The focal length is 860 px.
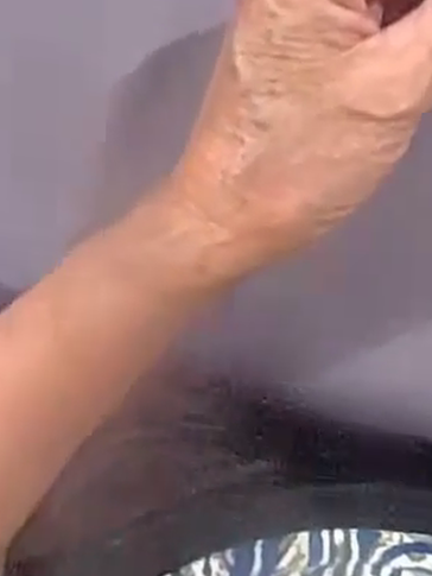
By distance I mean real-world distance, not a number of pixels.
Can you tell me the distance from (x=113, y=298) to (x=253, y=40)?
0.08 m

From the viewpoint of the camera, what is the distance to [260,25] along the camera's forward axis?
223mm

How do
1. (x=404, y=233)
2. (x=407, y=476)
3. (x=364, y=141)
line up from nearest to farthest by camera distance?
(x=364, y=141), (x=404, y=233), (x=407, y=476)

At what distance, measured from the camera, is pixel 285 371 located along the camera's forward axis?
31.1cm

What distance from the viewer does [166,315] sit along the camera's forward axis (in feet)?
0.80

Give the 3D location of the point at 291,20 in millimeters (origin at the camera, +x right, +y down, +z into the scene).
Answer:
(19, -67, 219)

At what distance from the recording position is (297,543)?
11.85 inches

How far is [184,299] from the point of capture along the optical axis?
241 millimetres

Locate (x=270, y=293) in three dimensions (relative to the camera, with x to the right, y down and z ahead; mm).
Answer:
(19, 2, 306)

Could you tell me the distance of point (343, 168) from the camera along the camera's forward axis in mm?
229

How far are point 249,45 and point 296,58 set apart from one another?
13mm

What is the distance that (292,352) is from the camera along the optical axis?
30.9 centimetres

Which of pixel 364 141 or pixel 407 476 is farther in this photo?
pixel 407 476

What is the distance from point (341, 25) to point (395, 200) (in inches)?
3.38

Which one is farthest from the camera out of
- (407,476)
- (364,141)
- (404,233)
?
(407,476)

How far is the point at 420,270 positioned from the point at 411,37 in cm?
9.1

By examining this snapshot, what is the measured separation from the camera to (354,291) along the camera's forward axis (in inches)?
11.92

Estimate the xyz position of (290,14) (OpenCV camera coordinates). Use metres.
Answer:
(0.019, -0.069, 0.219)

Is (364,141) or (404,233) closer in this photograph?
(364,141)

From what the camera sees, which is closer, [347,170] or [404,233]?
[347,170]

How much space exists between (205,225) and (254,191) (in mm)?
16

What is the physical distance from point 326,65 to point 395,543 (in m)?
0.17

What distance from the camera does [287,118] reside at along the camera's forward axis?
222mm
